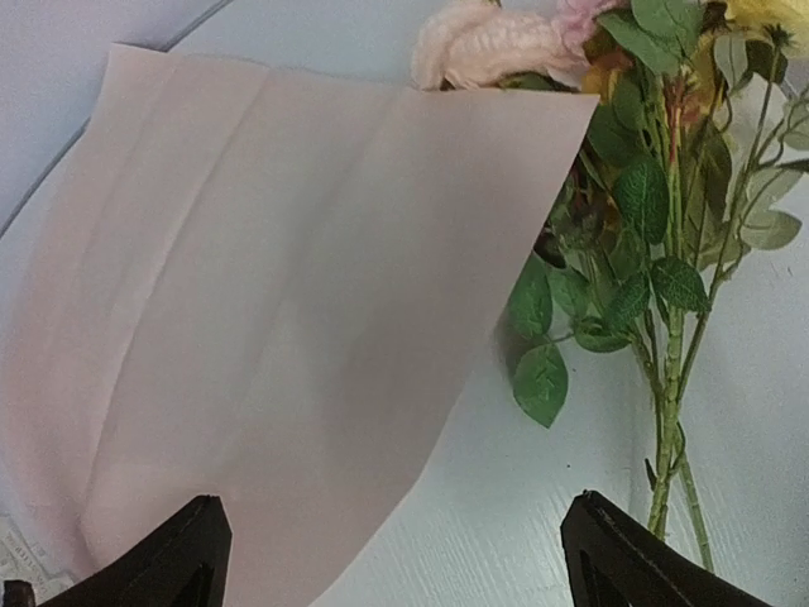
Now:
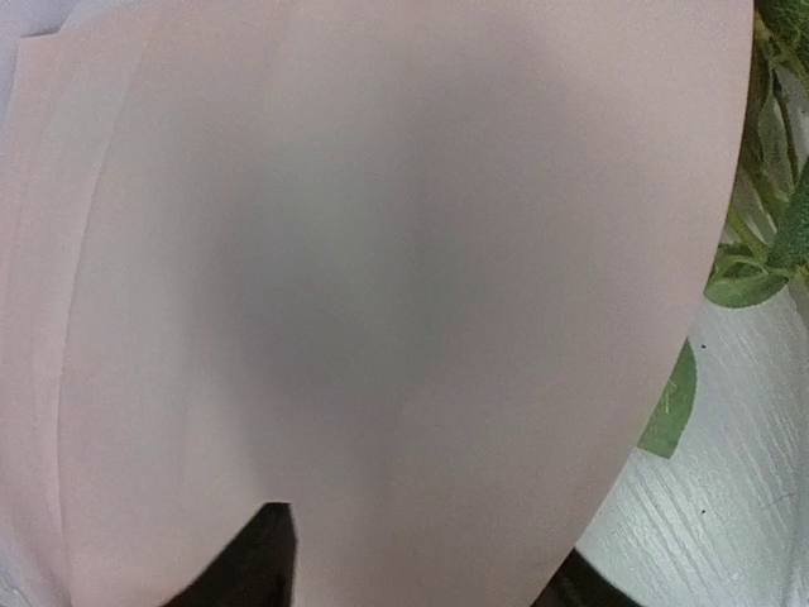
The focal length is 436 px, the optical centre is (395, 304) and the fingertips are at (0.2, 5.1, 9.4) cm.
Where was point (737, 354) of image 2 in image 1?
[598, 380]
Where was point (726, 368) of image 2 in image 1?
[590, 386]
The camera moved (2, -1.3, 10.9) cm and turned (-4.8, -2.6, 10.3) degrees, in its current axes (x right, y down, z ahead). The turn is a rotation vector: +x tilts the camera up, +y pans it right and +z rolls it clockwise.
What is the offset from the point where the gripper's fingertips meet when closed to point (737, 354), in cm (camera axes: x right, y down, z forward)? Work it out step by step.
Same point in image 1: (598, 380)
Lens distortion: too large to triangulate
Estimated depth ≈ 9.8 cm
Right of the camera ≈ 9.8 cm
Down from the camera ≈ 1.4 cm
From the fingertips = (right, down, depth) - fingertips = (9.8, 1.4, 9.8) - (0.2, 5.1, 9.4) = (9.6, -3.7, 0.4) cm
Would closing now pinch that exact spot? no
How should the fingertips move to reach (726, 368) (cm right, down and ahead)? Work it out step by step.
Same point in image 1: (590, 386)
Lens distortion: too large to triangulate
Estimated depth ≈ 9.9 cm
Right of the camera ≈ 9.5 cm
Down from the camera ≈ 1.8 cm
From the fingertips = (right, down, depth) - fingertips = (9.5, 1.8, 9.9) - (0.2, 5.1, 9.4) = (9.3, -3.3, 0.5) cm
Would closing now pinch that exact spot? no
